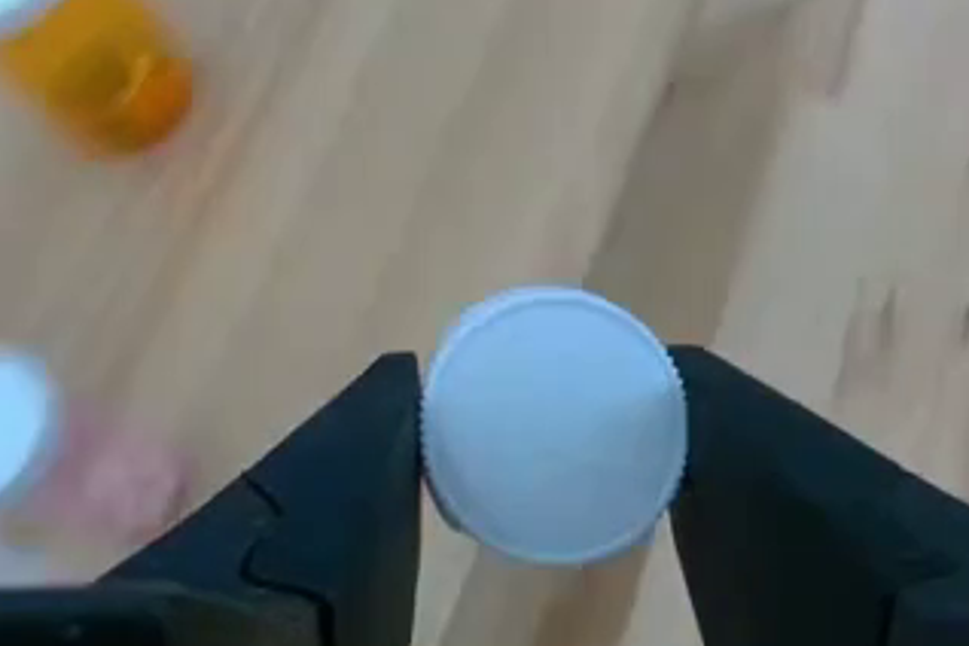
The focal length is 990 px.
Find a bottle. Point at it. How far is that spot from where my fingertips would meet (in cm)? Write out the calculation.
Where the fingertips would meet: pixel (537, 398), depth: about 11.0 cm
Bottle: pixel (550, 425), depth: about 9.5 cm
Ahead = object depth - fingertip depth = 9.5 - 11.0 = -1.5 cm
Right of the fingertips: about 0.0 cm
Down from the fingertips: about 0.0 cm
Straight-line distance = sqrt(ahead^2 + right^2 + down^2) = sqrt((-1.5)^2 + 0.0^2 + 0.0^2) = 1.5 cm
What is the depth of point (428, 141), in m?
0.248
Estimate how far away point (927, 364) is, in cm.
34.3
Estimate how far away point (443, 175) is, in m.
0.244
